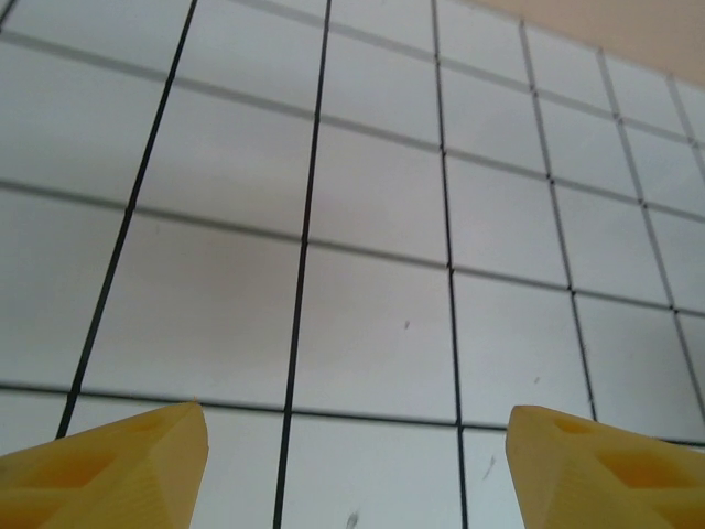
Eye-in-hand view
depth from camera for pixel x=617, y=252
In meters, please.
0.349 meters
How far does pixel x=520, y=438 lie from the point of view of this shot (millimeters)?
86 millimeters
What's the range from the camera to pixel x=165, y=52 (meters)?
0.292 meters
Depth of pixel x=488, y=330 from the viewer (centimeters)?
28.2 centimeters
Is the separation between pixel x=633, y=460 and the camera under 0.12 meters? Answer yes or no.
yes
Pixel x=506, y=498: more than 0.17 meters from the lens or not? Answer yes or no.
yes
